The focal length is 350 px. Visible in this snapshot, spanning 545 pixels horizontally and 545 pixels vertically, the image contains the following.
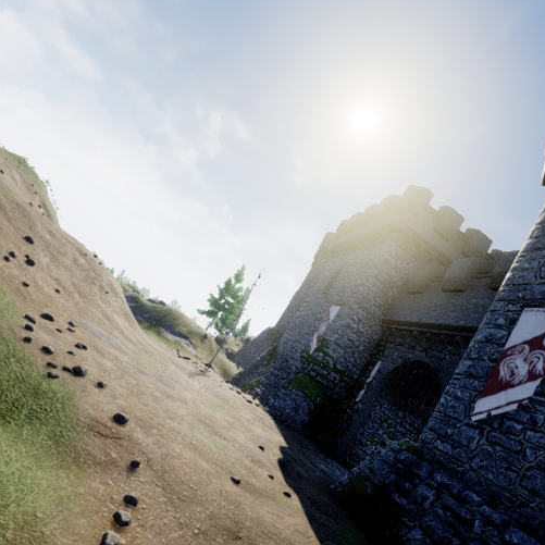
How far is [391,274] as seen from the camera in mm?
22955

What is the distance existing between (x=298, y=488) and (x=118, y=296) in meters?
11.9

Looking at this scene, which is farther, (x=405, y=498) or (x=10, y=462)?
(x=405, y=498)

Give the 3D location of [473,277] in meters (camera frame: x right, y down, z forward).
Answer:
(9.84, 0.32, 17.46)

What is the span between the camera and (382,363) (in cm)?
2041

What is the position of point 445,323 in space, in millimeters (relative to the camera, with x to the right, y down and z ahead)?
(8342, 2528, 17101)

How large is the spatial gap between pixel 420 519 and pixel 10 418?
372 inches

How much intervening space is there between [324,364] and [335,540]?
14.0 metres

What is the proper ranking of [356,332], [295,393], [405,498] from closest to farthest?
[405,498]
[295,393]
[356,332]

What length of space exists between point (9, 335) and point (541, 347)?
1301 cm

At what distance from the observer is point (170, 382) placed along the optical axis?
11.6 metres

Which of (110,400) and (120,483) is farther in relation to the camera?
(110,400)

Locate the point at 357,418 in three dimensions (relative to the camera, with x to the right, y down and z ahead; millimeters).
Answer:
(4576, 7967, 18798)

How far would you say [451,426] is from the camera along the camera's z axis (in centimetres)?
1051

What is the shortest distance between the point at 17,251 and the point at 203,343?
2034 centimetres

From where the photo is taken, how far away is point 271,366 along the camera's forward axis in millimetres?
26952

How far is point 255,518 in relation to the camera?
596cm

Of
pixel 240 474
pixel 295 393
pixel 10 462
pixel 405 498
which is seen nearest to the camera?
pixel 10 462

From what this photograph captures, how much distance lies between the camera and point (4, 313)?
7.68 m

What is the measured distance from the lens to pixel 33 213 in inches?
602

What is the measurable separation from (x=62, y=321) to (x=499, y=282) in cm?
1689

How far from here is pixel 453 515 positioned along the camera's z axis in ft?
27.3

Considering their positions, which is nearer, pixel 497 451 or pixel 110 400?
pixel 110 400
